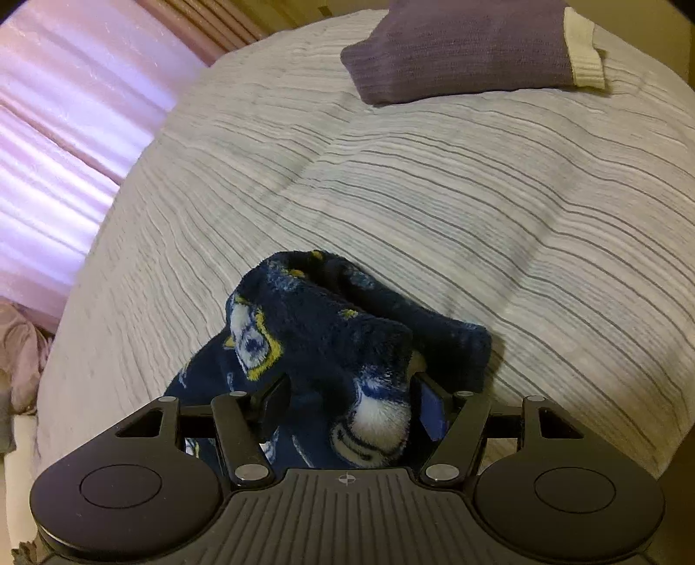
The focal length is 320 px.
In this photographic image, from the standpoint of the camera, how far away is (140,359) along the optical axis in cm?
43.7

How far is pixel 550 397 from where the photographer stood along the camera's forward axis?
0.155 m

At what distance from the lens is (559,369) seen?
15.7 centimetres

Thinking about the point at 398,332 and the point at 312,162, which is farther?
the point at 312,162

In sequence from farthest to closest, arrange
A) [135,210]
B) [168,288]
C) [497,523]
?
[135,210] > [168,288] > [497,523]

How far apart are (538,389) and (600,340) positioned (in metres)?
0.047

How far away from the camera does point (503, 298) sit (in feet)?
0.631

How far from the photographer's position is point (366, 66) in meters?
0.286

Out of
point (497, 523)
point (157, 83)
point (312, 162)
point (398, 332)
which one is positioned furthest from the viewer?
point (157, 83)

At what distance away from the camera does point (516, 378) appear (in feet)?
0.559

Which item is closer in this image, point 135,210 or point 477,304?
point 477,304

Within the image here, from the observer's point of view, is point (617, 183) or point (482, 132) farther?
point (482, 132)

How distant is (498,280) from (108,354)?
0.691m

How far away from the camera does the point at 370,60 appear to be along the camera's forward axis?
0.278 meters

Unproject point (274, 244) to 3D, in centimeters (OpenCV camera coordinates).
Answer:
(-8.1, -6.2, 33.5)

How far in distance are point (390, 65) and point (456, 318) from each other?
0.267 m

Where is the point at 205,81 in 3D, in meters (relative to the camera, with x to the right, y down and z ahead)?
(-0.510, -0.782, 0.862)

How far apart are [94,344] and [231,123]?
0.596 m

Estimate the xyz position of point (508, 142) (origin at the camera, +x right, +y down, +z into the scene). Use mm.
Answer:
(124, -127, 213)

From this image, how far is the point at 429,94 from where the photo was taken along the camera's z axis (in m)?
0.279

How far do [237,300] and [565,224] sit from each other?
0.220m

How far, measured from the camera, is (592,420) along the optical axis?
0.448 feet

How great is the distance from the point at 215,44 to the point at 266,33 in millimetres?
271
